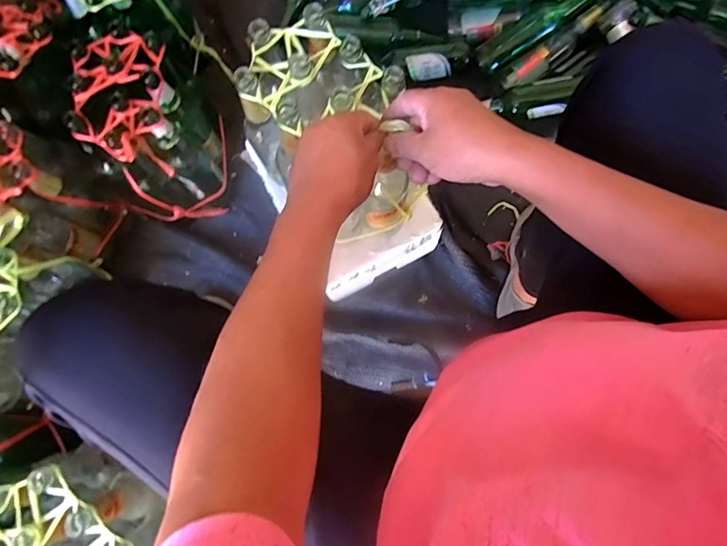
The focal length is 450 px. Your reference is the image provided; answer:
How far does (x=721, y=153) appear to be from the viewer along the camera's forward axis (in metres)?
0.429

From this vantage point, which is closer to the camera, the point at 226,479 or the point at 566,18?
the point at 226,479

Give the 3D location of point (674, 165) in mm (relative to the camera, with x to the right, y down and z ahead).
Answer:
(310, -107, 451)

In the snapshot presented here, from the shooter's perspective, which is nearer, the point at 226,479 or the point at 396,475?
the point at 226,479

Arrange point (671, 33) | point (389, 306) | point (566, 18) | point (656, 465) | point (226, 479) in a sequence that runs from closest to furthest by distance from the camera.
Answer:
point (656, 465) < point (226, 479) < point (671, 33) < point (389, 306) < point (566, 18)

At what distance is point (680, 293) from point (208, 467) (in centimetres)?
36.3

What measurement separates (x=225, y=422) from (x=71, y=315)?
0.149 metres

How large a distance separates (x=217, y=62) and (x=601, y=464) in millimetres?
965

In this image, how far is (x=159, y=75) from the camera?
27.81 inches

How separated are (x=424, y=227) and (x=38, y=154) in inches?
25.21

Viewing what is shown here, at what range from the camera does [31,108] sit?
30.07 inches

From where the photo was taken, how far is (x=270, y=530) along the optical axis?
0.253 meters

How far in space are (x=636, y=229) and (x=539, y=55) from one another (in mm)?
704

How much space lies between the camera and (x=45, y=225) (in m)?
0.754

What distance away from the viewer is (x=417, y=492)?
271 millimetres

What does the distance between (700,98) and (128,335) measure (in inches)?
21.65

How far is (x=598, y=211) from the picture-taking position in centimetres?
35.8

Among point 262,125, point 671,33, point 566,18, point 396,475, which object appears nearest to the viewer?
point 396,475

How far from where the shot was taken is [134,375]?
1.102 feet

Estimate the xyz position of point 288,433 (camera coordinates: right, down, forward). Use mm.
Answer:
(-49, 105, 296)

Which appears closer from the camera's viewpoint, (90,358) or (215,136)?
(90,358)

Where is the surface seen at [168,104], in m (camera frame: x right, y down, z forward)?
(-0.313, -0.271, 0.727)

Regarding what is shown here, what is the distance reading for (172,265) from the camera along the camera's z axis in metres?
0.881
